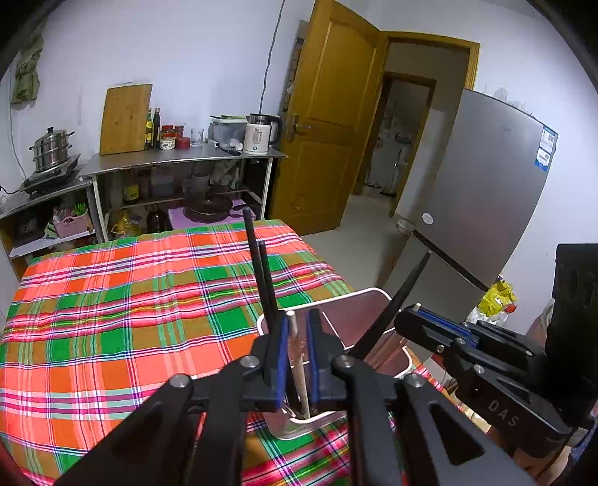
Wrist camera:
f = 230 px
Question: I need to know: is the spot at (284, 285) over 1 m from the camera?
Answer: No

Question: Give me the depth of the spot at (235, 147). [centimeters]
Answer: 125

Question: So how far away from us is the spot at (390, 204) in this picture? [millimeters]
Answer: 3404

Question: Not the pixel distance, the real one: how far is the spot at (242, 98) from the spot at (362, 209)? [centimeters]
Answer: 208

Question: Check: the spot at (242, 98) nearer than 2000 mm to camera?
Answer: Yes

